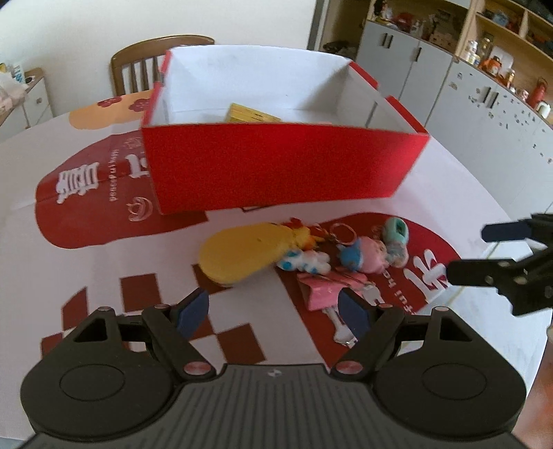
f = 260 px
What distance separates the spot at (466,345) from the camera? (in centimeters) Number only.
5.6
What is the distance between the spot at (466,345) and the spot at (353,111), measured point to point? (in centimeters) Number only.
37.8
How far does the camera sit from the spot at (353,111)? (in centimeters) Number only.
35.7
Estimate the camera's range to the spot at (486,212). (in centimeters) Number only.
33.9
